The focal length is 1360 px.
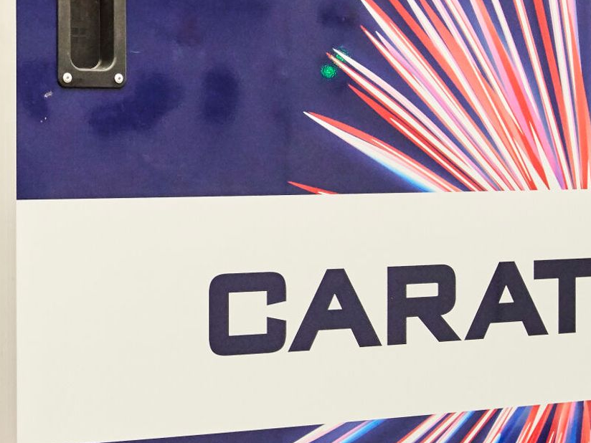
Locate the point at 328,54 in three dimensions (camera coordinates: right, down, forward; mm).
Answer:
(31, -158, 1288)

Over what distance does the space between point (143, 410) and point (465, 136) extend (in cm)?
41

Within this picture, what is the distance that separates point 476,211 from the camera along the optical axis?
1361 millimetres

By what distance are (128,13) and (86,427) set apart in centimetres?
37

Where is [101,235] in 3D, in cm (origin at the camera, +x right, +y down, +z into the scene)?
(-17, 1, 120)

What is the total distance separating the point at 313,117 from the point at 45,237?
0.28 meters

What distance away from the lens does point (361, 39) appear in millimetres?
1299

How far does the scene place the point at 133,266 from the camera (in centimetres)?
122

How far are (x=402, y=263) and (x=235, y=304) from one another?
0.18 m

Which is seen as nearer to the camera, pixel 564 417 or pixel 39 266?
pixel 39 266

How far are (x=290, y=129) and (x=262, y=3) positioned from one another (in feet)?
0.39

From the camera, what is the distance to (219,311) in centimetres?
126

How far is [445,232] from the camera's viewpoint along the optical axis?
135 cm

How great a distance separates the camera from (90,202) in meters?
1.19

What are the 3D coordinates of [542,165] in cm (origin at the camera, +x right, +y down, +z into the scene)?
(25, -6, 139)

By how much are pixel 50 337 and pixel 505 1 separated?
1.83ft

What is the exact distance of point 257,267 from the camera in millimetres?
1267

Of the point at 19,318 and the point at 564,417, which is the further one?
the point at 564,417

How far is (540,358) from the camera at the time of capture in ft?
4.61

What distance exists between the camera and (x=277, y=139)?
1.27m
